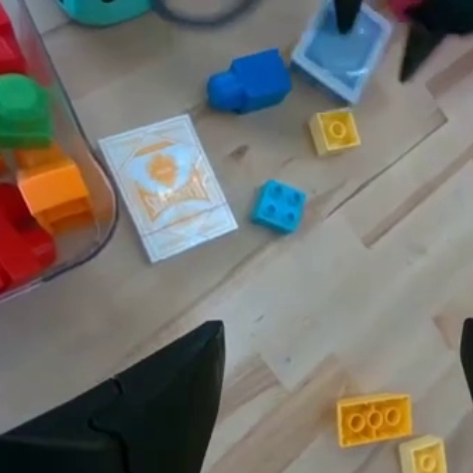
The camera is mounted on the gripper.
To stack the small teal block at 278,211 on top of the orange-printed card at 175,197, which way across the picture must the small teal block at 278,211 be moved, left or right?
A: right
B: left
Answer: B
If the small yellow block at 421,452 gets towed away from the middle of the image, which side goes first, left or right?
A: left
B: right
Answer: B
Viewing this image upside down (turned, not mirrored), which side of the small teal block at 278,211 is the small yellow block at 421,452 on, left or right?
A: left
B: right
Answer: A
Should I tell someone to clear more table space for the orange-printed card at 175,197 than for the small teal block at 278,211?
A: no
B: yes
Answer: B
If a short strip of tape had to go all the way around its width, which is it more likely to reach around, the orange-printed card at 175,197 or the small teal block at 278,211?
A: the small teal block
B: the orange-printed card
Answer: A
